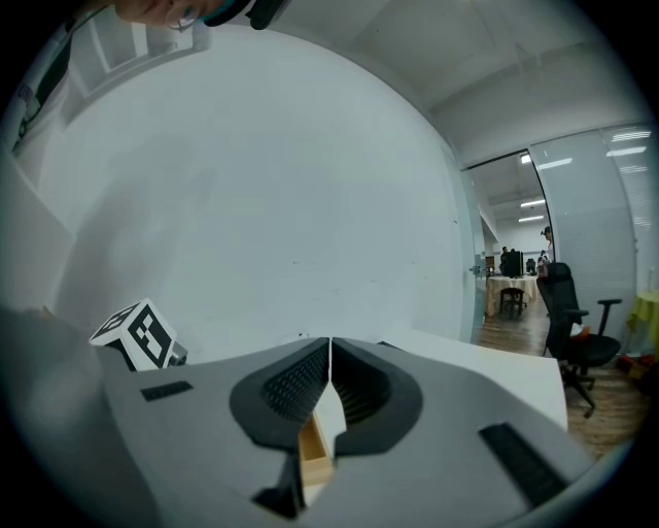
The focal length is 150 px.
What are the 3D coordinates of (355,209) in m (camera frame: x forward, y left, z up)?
(0.518, -0.085, 0.176)

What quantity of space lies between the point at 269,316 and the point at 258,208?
10.71 inches

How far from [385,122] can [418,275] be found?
2.869 ft

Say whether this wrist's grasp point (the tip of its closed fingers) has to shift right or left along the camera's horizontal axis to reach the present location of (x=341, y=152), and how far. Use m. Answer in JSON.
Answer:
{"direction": "right", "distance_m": 0.045}

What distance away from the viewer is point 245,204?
34.8 cm

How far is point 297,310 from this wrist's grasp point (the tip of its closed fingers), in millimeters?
314

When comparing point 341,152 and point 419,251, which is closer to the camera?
point 341,152

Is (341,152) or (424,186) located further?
(424,186)

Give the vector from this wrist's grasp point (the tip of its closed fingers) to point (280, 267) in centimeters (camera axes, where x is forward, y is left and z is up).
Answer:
(27.8, 12.2, 3.6)

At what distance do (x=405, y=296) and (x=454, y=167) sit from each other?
1.716 metres

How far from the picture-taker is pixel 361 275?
513 millimetres

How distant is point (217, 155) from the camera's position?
1.016 feet

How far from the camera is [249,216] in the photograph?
353 millimetres

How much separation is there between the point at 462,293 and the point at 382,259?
3.532ft

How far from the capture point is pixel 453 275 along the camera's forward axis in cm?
94.5

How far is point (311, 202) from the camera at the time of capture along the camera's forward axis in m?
0.438

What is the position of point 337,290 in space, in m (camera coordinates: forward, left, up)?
(0.463, -0.019, -0.089)

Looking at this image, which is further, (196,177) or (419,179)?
(419,179)

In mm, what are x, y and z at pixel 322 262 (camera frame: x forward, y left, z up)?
(445, 24, -4)

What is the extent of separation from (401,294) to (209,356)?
0.678 meters

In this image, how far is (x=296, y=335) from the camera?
1.264 ft

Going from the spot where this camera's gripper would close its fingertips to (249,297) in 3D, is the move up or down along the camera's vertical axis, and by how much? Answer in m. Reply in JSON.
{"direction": "down", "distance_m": 0.035}

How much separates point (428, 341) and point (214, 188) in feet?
2.769

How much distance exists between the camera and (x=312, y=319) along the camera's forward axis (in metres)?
0.418

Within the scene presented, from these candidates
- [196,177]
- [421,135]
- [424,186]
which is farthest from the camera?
[421,135]

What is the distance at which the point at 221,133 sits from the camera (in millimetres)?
311

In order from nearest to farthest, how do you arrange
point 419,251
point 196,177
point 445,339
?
point 196,177
point 445,339
point 419,251
